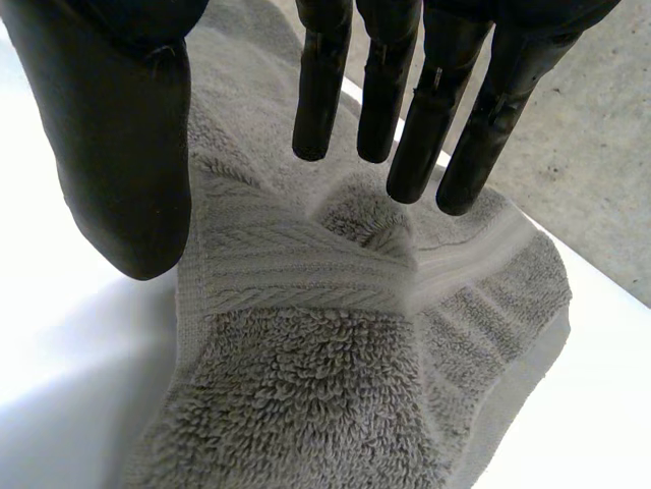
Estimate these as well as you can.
**Question:** Give me the range from the camera to point x=525, y=188.
1) 3013 mm 2) 1386 mm 3) 638 mm
**Answer:** 3)

**Question:** Need depth of point x=631, y=322 from the camera.
1) 135 mm 2) 500 mm 3) 260 mm 4) 70 mm
**Answer:** 2)

**Question:** Give me the depth of point x=612, y=79.
1) 216 mm 2) 135 mm 3) 346 mm 4) 553 mm
**Answer:** 4)

**Question:** What's the length of the vector from point x=612, y=79 to point x=597, y=35?
1) 40 mm 2) 24 mm 3) 110 mm 4) 66 mm
**Answer:** 4)

**Question:** Tell me how far it is between point x=591, y=240 and point x=631, y=322.
1) 145 mm 2) 248 mm 3) 84 mm
**Answer:** 1)

**Question:** Give me the direct distance from point x=560, y=195 to point x=525, y=188.
1) 51 mm 2) 23 mm 3) 11 mm
**Answer:** 1)

